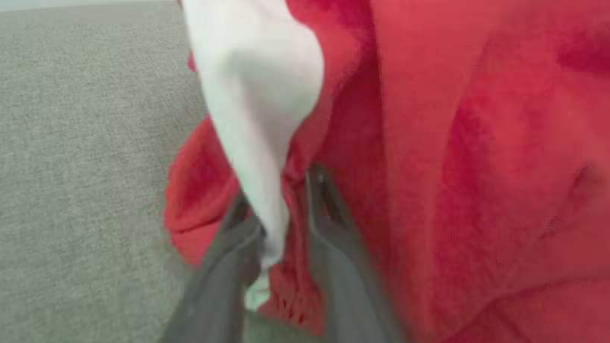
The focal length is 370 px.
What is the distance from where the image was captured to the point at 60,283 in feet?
0.341

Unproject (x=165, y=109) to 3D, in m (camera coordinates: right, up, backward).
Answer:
(-0.067, 0.030, -0.169)

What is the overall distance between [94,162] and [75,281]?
0.051 meters

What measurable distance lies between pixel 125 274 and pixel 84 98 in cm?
9.7

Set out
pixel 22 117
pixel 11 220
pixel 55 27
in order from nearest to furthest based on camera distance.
pixel 11 220, pixel 22 117, pixel 55 27

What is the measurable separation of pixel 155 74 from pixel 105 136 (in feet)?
0.183

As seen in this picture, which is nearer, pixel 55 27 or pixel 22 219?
pixel 22 219

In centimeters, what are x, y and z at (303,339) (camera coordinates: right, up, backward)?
(-0.1, -5.2, -11.2)

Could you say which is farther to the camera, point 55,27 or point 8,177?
point 55,27

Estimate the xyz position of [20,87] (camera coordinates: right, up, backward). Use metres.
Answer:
(-0.136, 0.040, -0.159)

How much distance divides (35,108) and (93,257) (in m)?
0.087

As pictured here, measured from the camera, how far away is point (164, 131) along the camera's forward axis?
15.8 cm

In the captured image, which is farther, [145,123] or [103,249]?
[145,123]

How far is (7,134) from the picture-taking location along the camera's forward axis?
137mm

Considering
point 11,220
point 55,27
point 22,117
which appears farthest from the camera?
point 55,27

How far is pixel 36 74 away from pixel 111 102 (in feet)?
0.154

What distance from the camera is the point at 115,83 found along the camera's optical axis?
0.576 ft

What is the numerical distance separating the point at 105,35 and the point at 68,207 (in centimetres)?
13.9

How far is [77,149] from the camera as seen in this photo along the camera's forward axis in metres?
0.140

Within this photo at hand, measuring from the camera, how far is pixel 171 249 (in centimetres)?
12.0

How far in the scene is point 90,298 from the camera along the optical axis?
10.4cm

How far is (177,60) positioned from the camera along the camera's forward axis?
20.3 centimetres

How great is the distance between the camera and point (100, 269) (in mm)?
110
